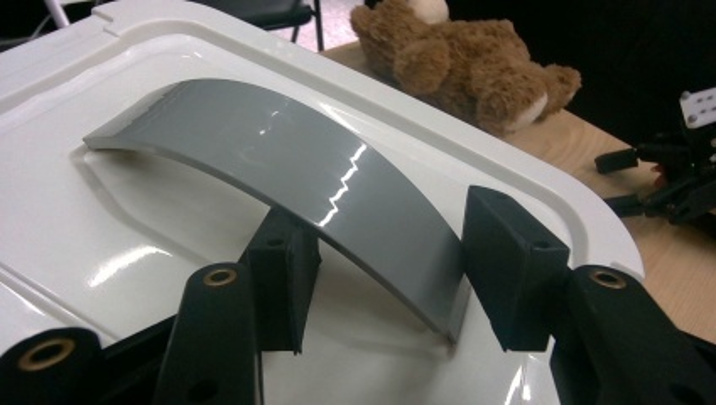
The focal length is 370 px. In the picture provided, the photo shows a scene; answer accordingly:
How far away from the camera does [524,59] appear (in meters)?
0.421

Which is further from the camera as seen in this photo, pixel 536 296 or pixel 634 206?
pixel 634 206

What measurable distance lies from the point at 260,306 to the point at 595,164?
1.658 ft

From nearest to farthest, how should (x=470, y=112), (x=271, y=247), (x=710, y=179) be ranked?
(x=271, y=247) < (x=710, y=179) < (x=470, y=112)

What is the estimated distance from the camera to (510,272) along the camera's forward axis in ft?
0.253

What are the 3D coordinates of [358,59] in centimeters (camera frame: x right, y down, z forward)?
(0.1, -22.5, 57.5)

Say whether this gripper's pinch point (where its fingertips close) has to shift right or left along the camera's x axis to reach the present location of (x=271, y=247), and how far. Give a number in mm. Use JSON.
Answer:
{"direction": "left", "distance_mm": 26}

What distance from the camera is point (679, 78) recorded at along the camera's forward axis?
0.888m

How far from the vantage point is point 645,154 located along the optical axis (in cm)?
40.4

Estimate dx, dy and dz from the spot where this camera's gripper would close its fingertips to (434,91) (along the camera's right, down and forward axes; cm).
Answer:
(8.5, -14.5, 34.0)

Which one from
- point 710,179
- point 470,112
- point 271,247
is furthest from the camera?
point 470,112

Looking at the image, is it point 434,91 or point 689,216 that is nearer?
point 689,216

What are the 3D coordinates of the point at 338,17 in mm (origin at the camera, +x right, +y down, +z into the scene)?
(-90, -852, 1678)

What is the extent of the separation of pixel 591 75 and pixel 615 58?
0.074 m

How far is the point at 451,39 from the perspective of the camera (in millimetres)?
442

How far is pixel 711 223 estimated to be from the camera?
0.390m

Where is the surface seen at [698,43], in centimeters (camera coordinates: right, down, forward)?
(77.9, -36.7, 83.7)

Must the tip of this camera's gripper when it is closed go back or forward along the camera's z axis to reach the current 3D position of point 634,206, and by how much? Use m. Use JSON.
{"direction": "forward", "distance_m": 0.253}

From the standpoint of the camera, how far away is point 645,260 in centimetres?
36.3

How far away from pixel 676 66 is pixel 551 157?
73.5cm

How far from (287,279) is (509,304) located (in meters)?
0.047

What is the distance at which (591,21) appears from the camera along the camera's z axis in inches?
39.24

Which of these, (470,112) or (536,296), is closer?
(536,296)

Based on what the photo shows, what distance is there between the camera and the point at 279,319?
72mm

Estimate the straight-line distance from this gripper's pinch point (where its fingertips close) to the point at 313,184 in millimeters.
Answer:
39

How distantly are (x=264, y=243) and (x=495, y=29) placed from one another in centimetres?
46.8

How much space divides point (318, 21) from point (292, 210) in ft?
3.984
